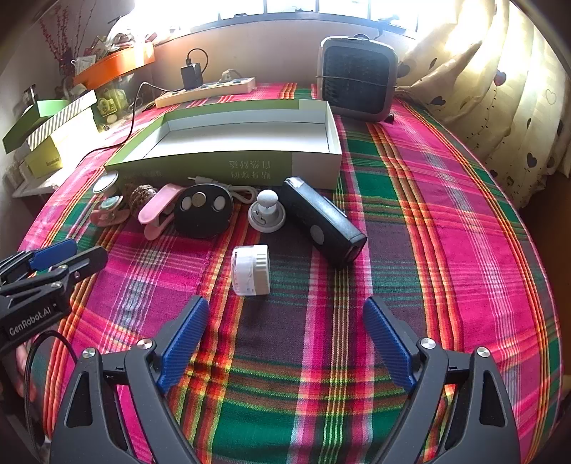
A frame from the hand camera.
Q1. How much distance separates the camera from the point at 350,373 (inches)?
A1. Around 3.7 in.

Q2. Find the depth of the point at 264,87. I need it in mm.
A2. Close to 442 mm.

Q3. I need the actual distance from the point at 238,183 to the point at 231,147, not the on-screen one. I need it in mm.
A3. ~75 mm

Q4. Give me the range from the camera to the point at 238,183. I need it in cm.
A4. Approximately 18.4 cm.

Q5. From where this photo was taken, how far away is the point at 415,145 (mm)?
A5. Around 247 mm.

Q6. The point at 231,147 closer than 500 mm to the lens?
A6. yes

